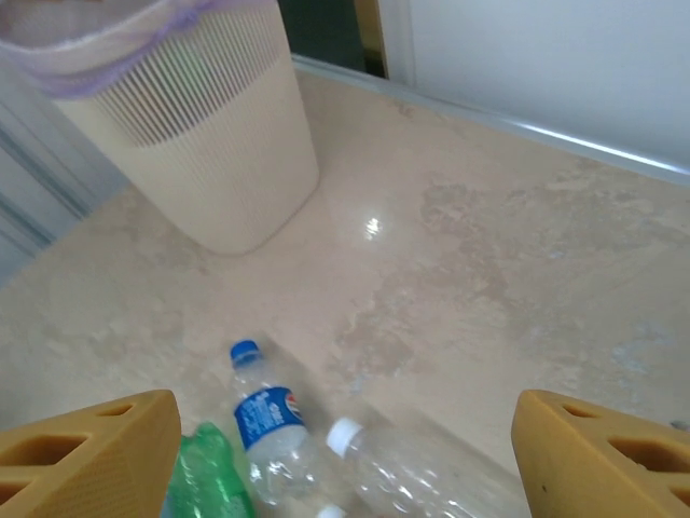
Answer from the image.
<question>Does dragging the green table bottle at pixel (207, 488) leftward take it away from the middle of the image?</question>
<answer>yes</answer>
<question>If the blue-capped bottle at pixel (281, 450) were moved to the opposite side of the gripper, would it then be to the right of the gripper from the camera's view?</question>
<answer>yes</answer>
